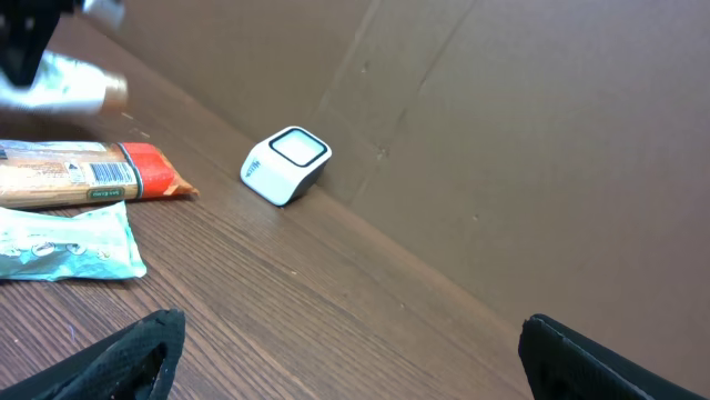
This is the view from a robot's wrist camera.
The teal packet sits 27.1 centimetres from the gripper's fingertips.
